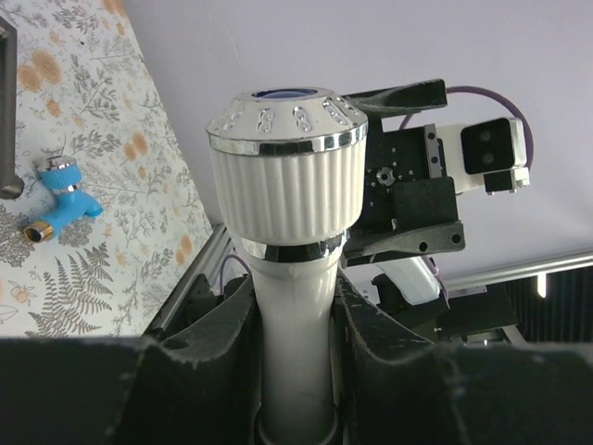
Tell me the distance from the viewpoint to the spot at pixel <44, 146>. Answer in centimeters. about 41.8 centimetres
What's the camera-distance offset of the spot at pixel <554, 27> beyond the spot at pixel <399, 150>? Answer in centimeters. about 36.8 centimetres
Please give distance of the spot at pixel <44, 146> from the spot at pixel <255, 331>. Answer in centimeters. about 45.5 centimetres
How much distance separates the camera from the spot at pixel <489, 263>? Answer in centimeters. about 90.9 centimetres
